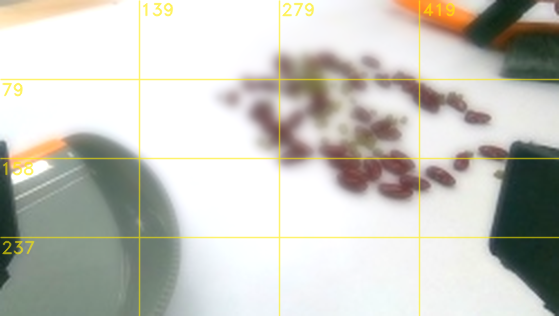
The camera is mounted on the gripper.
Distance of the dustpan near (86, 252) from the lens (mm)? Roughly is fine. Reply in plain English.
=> It's roughly 203 millimeters from the lens.
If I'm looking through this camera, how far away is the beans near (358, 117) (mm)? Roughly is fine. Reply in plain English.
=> Roughly 325 millimeters from the viewpoint.
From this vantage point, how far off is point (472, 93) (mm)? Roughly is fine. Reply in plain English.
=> Point (472, 93) sits about 374 millimeters away.
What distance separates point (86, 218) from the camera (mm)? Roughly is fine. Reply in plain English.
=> 218 millimeters from the camera.
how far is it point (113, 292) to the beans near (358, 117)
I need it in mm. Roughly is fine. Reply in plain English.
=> Around 196 millimeters, point to point.
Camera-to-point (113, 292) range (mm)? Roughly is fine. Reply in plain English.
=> Estimated at 190 millimeters.
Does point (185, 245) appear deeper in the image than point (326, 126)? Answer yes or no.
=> no
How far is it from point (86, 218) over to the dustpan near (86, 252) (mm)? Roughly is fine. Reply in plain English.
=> I get 20 millimeters.
